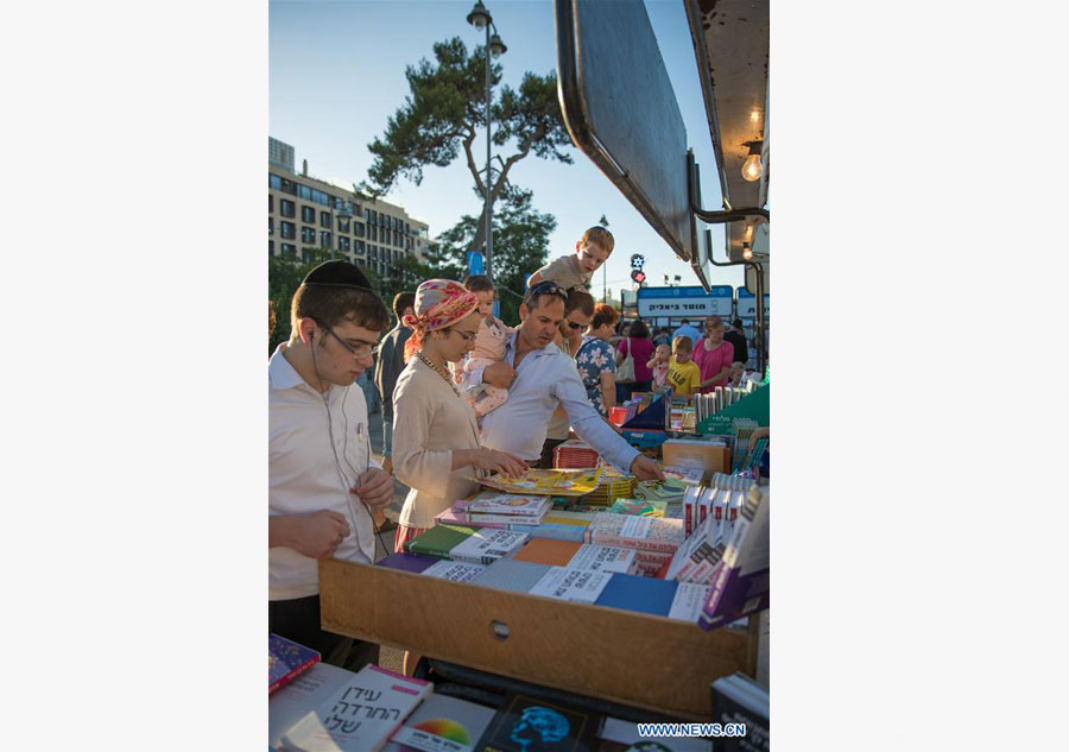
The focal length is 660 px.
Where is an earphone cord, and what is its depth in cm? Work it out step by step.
Location: (347, 462)
Edge pixels: (314, 343), (373, 562)
Span in pixels = √((373 - 314)² + (562 - 343)²) = 227 px
Actual span ≈ 54.2 cm
Distance from the camera = focal length × actual span / span in pixels = 660 × 54.2 / 227 = 157.6 cm
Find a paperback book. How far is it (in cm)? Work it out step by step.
Location: (466, 543)
Edge pixels: (405, 543), (525, 541)
Span in pixels = √((525 - 405)² + (543 - 541)²) = 120 px
Actual span ≈ 27.9 cm
Distance from the camera = focal length × actual span / span in pixels = 660 × 27.9 / 120 = 153.4 cm
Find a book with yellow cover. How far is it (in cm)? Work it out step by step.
Location: (548, 482)
Edge pixels: (480, 482), (600, 481)
Span in pixels = √((600 - 480)² + (482 - 481)²) = 120 px
Actual span ≈ 37.0 cm
Distance from the camera = focal length × actual span / span in pixels = 660 × 37.0 / 120 = 203.5 cm
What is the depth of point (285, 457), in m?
1.487
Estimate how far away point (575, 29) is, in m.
0.937
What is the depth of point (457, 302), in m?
2.090
